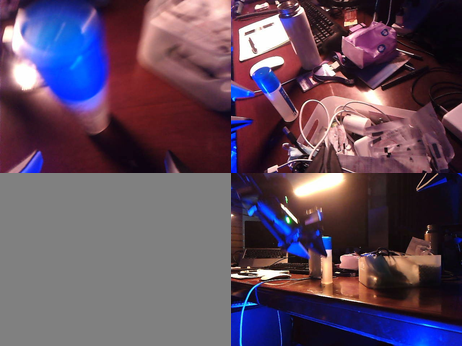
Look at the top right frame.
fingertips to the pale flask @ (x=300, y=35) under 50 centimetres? yes
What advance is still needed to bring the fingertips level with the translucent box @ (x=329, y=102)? 21.6 centimetres
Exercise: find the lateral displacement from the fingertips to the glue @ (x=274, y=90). left 13.6 centimetres
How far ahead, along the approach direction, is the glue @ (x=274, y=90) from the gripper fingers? 23.3 centimetres
